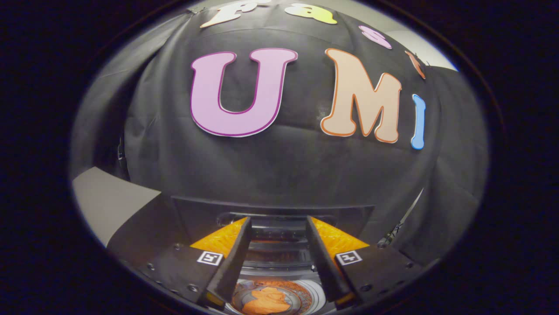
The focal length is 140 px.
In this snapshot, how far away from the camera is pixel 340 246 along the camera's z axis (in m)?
0.080

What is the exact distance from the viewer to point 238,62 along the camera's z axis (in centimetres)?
27.0

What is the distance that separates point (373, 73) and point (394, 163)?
14.40 inches

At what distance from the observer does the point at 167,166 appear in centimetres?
37.7

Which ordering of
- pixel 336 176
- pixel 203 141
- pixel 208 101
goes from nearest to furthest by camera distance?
pixel 208 101 → pixel 203 141 → pixel 336 176

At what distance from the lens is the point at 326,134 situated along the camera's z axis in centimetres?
35.4

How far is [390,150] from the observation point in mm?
392

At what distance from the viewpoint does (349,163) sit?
0.391m

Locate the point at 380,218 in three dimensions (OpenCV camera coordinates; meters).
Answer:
(0.447, 0.289, 0.502)

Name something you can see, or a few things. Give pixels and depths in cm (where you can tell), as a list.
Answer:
- lid [273, 218]: 18.7 cm
- orange cloth [267, 301]
- drum [301, 294]

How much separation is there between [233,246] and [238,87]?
1.216 feet

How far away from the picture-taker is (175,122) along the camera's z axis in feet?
1.095

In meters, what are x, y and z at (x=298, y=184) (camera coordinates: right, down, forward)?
(0.043, 0.071, 0.408)

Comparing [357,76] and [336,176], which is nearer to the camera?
[357,76]

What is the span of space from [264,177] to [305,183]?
11.9cm

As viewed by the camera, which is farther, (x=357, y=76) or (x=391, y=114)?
(x=391, y=114)

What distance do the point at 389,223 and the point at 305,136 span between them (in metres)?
0.720

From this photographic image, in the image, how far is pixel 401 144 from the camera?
391 mm
